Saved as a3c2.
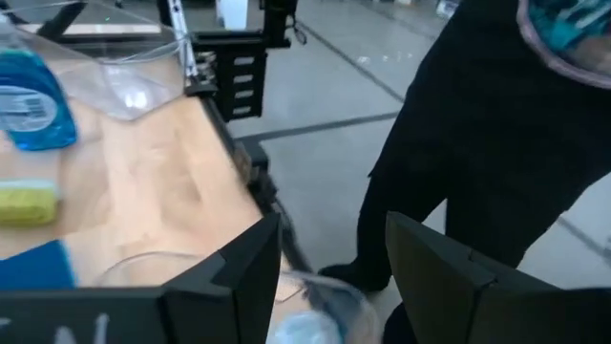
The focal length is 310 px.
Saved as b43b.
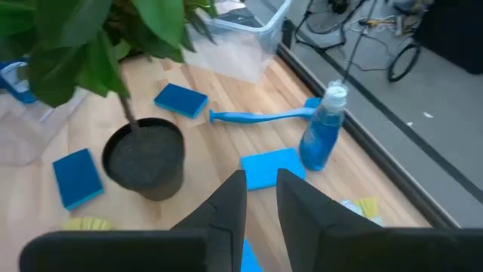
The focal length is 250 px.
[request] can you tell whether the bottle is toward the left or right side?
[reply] right
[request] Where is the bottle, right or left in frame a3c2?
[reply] left
